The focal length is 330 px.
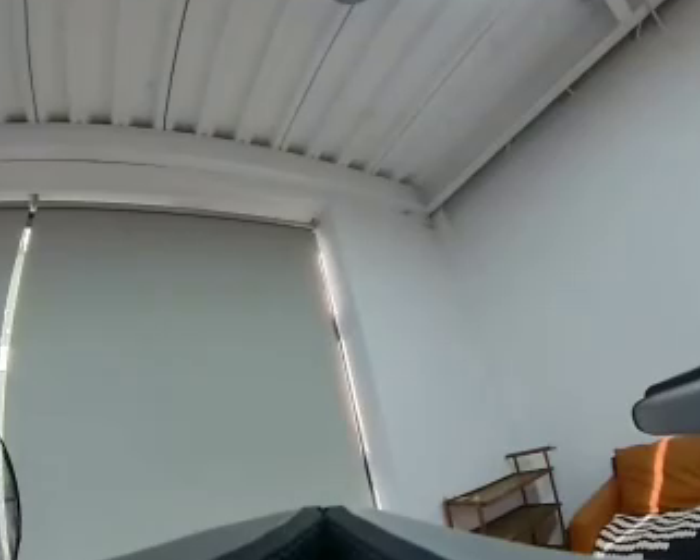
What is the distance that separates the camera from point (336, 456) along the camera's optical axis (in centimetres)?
155.2

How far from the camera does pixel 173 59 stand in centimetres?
142.4

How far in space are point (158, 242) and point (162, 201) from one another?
0.895ft

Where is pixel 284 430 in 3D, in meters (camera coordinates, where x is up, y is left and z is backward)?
(-0.738, 0.318, -1.484)

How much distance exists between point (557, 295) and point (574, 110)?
3.983 ft

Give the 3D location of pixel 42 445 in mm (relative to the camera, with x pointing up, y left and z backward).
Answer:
(-616, 1241, -884)

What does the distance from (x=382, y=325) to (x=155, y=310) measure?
4.062 ft

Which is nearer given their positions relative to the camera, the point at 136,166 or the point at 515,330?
the point at 136,166

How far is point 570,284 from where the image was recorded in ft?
6.117

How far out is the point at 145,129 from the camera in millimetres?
1673

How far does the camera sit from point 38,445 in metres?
0.873

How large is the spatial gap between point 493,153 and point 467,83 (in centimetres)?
58.6

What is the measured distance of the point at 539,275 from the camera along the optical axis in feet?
6.684

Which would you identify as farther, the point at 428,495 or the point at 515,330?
the point at 515,330

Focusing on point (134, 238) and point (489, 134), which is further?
point (489, 134)

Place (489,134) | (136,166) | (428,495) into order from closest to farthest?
(428,495), (136,166), (489,134)

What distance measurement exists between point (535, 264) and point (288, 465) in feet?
6.329

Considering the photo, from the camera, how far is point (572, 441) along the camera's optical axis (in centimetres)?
166.0

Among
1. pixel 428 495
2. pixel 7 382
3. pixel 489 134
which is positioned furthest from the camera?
pixel 489 134

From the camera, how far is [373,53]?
1.716 meters

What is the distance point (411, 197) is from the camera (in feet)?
8.776

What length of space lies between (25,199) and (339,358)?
202.5 centimetres

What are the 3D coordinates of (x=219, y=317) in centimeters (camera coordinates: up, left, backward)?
(-18.0, 68.1, -162.8)
